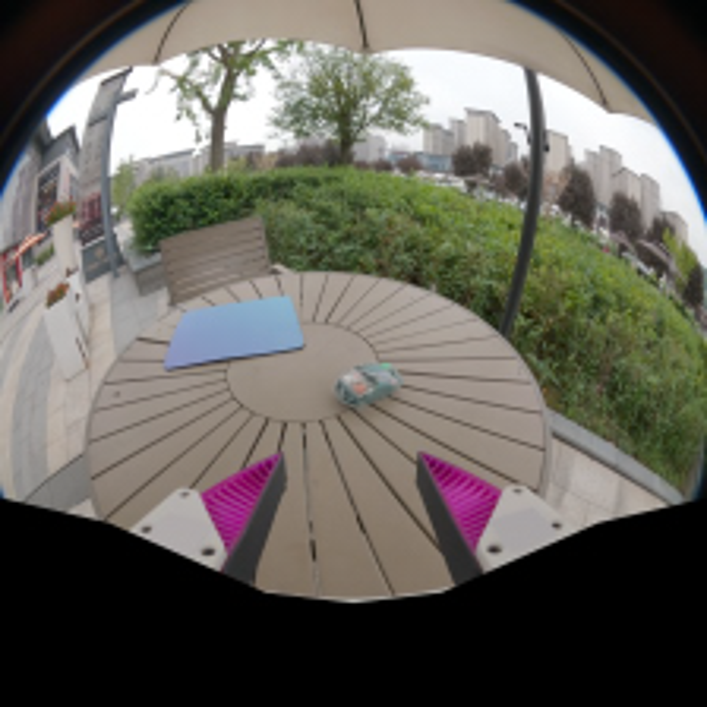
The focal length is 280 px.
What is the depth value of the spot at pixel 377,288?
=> 68.1 cm.
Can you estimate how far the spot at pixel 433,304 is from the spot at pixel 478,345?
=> 17.1 cm.
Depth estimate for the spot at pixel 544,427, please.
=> 33.0 cm.
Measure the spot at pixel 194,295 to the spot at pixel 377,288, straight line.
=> 78.6 cm.
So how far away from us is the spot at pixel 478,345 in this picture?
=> 49.6 cm.
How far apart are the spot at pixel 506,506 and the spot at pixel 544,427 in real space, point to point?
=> 33.9 cm.
